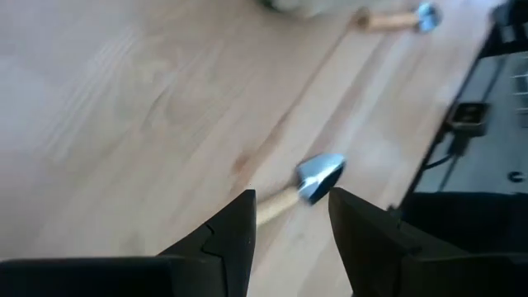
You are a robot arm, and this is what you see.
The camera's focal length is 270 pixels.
1. How much farther forward along the gripper's axis is the wooden handle at (277, 203) than the fingertips?
11.7 cm.
2. Within 3 cm, is the end effector aimed at the wooden handle at (277, 203)?
No.
